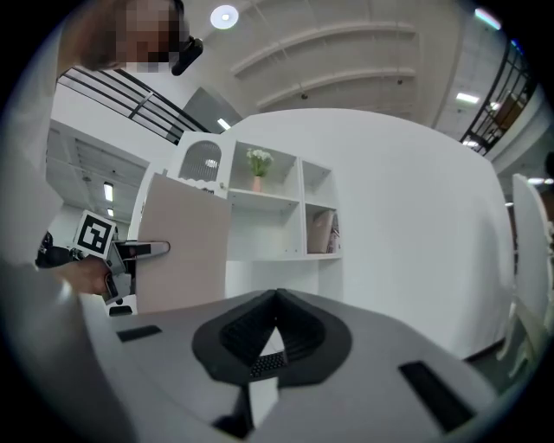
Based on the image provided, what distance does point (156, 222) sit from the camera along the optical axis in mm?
223

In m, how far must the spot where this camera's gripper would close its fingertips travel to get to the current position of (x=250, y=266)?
1.271

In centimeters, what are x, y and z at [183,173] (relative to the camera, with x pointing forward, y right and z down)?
(51.0, -44.0, -22.4)

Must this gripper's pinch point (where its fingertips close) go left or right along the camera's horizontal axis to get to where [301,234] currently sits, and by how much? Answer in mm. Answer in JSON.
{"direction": "right", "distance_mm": 134}

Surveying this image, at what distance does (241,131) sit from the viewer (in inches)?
77.61

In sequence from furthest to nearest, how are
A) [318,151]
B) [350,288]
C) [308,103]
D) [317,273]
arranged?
[308,103], [318,151], [317,273], [350,288]

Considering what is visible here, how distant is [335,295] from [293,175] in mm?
837

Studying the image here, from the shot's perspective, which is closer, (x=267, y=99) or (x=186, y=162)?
(x=186, y=162)

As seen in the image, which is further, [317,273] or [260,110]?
[260,110]

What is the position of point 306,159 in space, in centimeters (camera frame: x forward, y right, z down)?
(82.5, 19.7, -42.1)

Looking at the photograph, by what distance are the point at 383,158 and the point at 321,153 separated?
53.5 cm

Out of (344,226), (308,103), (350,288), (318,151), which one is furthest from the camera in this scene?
(308,103)

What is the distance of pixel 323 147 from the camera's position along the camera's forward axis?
1112 mm

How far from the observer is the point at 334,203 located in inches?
33.45

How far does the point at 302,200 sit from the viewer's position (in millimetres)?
736

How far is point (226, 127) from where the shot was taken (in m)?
3.979

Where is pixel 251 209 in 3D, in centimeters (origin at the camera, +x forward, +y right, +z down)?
(84.7, -17.3, -7.8)

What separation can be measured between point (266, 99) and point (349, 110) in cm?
413.7

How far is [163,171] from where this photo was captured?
1407mm

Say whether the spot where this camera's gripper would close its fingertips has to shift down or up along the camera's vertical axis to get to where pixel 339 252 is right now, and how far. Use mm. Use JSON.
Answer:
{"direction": "down", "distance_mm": 138}

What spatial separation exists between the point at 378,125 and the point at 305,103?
3.923 meters

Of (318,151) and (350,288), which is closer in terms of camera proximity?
(350,288)

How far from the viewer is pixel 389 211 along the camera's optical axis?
71.4cm

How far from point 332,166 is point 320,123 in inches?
27.47

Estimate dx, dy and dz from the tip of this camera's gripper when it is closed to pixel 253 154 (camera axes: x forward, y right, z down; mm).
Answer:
(574, -131, -432)

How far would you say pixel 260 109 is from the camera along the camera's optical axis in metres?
3.940

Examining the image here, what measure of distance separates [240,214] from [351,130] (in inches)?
51.57
